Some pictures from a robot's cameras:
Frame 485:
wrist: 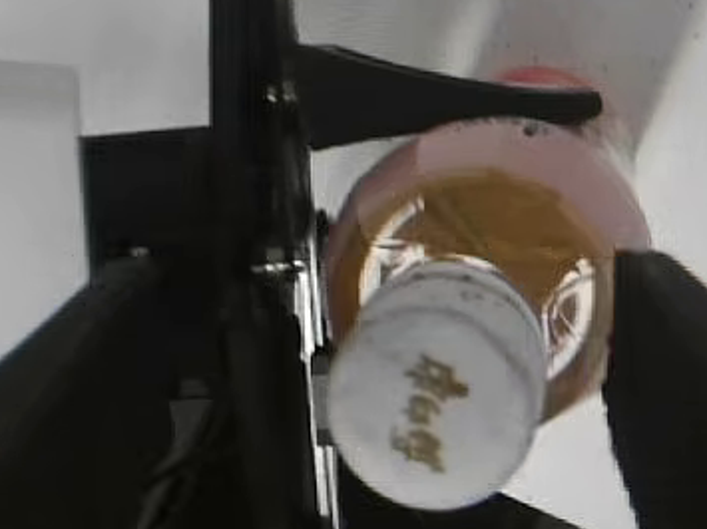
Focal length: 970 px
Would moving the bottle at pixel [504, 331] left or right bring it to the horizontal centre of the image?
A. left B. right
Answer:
A
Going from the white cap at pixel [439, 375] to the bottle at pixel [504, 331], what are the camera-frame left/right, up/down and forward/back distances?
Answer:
0.008 meters right, 0.005 meters up, 0.002 meters forward.
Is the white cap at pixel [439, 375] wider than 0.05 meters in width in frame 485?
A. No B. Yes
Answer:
A
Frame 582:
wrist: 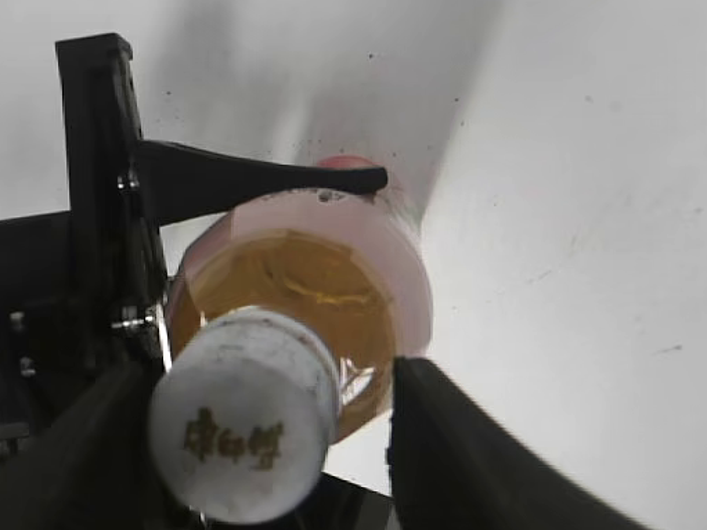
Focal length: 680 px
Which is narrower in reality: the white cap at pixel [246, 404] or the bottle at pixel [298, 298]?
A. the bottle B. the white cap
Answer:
B
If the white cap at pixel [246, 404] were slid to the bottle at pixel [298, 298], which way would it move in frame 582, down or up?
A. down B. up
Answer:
B
